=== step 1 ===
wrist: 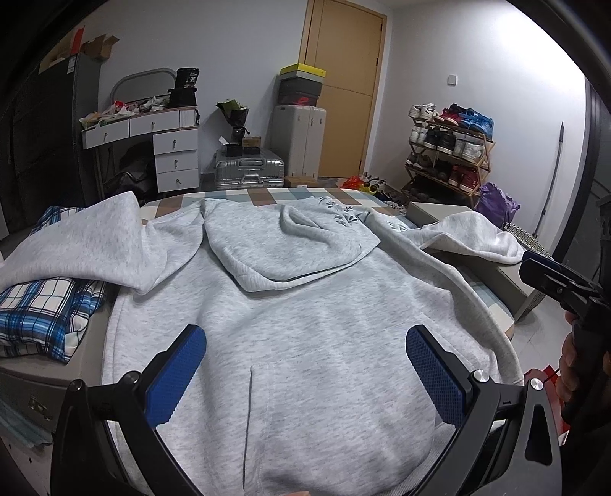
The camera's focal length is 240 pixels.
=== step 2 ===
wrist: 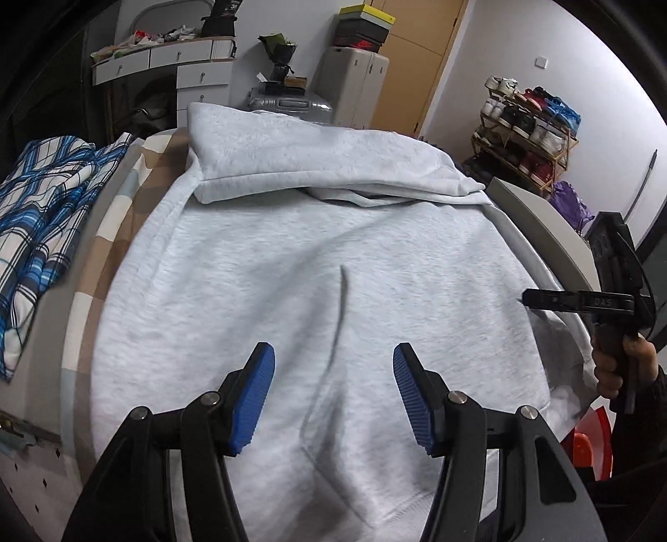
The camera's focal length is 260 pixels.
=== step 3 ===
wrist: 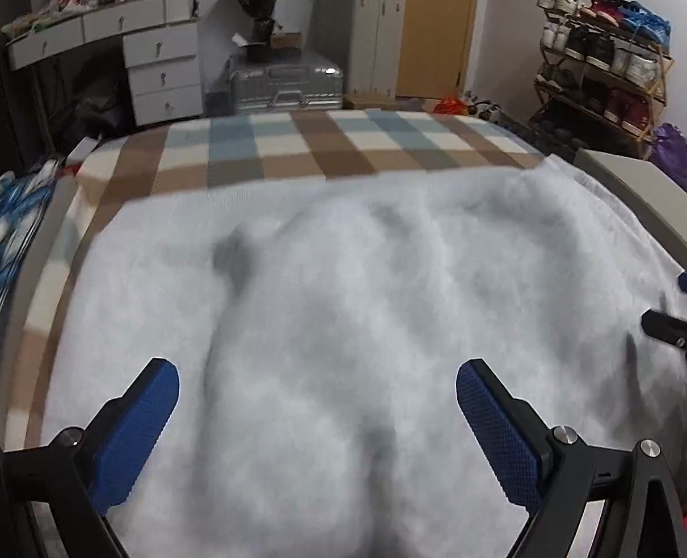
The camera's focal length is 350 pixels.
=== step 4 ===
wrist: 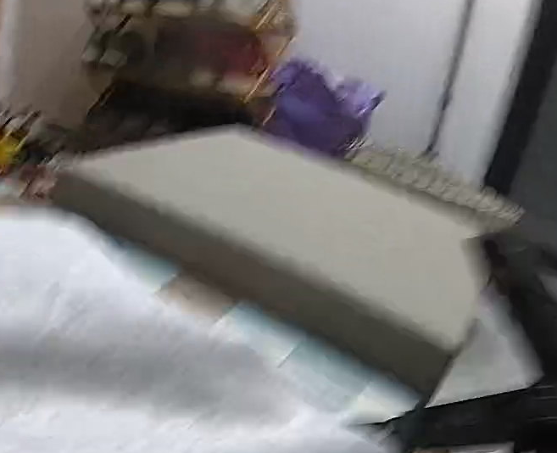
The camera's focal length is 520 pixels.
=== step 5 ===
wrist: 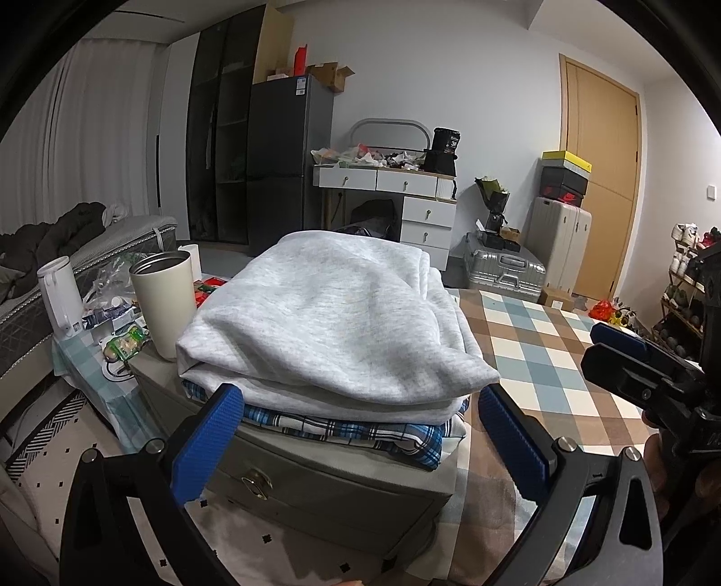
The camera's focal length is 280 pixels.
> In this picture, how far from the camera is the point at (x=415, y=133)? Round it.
Approx. 1.62 m.
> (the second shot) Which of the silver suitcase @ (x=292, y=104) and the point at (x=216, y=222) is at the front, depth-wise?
The point at (x=216, y=222).
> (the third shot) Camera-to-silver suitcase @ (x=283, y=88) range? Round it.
Approx. 1.21 m.
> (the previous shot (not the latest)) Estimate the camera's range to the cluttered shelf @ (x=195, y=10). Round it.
Approx. 1.36 m.
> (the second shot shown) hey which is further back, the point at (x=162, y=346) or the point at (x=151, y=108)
The point at (x=151, y=108).
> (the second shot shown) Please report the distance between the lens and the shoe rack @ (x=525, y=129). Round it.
Approx. 0.95 m.
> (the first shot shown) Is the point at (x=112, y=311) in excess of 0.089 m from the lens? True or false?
True.
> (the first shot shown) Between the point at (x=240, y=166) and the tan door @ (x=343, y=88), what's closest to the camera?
The point at (x=240, y=166).
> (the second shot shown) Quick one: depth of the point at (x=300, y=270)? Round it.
Approx. 0.18 m.
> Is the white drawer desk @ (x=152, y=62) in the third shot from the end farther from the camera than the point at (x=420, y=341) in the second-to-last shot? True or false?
True.
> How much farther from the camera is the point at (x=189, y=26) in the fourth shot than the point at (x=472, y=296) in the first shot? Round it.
1.18 m.
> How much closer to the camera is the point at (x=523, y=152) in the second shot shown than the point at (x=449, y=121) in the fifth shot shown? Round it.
0.51 m.
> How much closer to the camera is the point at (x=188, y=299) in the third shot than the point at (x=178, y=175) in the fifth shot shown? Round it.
1.66 m.
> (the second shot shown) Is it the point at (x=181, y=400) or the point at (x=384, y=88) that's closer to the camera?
The point at (x=181, y=400).
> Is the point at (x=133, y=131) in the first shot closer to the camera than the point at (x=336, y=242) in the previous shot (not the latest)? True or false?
False.
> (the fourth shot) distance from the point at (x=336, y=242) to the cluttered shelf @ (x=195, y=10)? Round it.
Approx. 1.13 m.
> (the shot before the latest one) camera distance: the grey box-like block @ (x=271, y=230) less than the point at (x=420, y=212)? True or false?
True.
